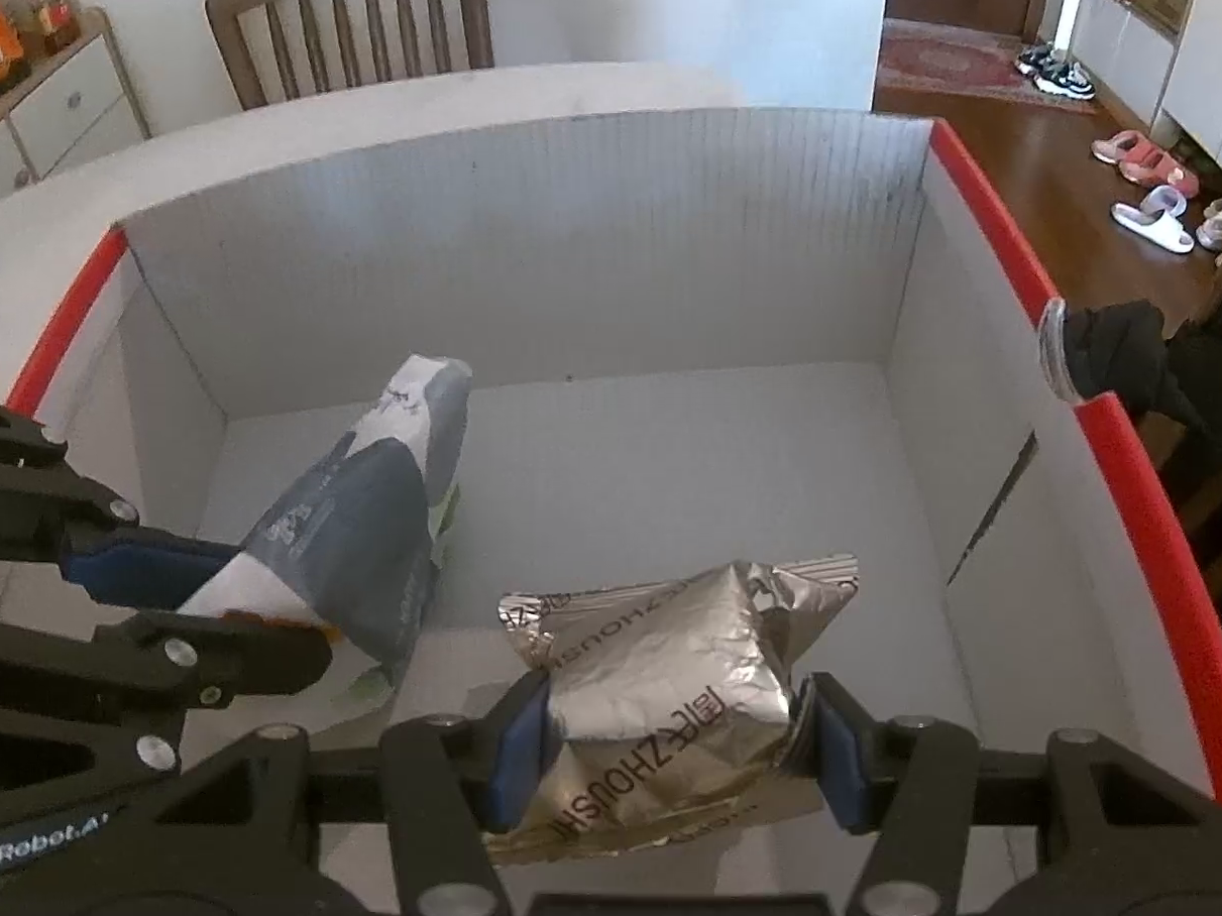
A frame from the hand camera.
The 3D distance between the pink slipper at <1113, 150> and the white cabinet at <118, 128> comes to 247.6 centimetres.
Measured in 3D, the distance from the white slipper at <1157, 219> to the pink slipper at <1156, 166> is 29.2 centimetres.
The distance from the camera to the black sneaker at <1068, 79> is 202.2 centimetres.
